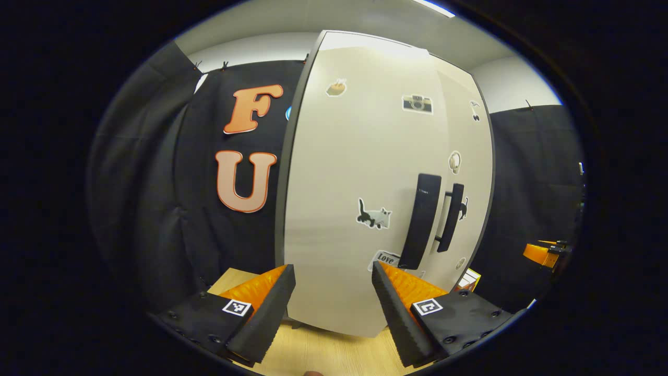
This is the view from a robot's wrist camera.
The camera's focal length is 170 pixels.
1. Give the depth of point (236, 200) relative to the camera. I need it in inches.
Looks like 28.5 inches.
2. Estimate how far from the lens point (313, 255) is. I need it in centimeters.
Close to 30.9 centimeters.
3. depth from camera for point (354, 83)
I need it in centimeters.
Point (354, 83) sits about 27.7 centimeters away.
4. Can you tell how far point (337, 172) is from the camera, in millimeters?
293 millimeters or so.
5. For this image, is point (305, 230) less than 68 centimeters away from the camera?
yep
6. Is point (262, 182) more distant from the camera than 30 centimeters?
yep
